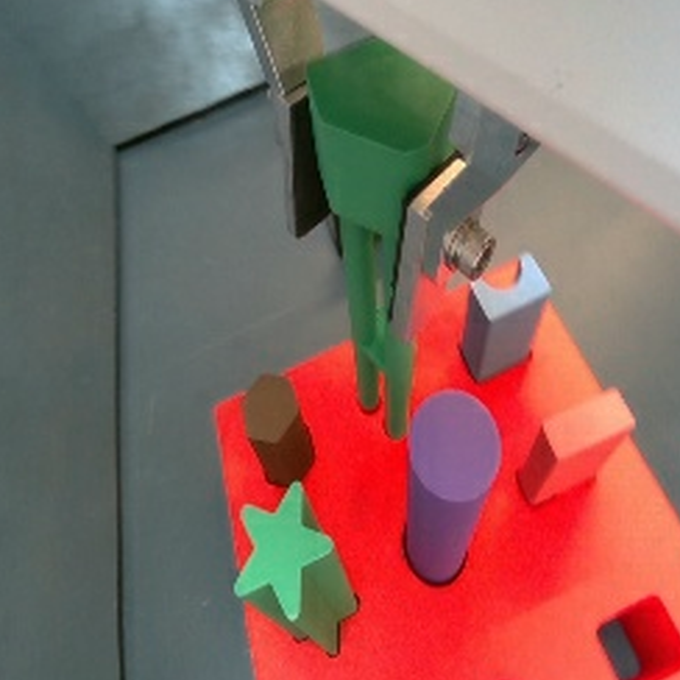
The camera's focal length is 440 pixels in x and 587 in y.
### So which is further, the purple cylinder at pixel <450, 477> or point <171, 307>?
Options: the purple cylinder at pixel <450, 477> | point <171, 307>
point <171, 307>

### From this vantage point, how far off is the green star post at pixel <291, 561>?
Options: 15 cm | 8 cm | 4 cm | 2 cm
15 cm

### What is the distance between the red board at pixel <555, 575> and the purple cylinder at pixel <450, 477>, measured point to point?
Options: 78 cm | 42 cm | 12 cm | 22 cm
12 cm

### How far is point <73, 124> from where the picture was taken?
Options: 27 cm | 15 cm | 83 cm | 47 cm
47 cm

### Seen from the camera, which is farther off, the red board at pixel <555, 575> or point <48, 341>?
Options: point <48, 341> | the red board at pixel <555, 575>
point <48, 341>

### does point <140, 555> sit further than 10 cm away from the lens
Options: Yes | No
Yes

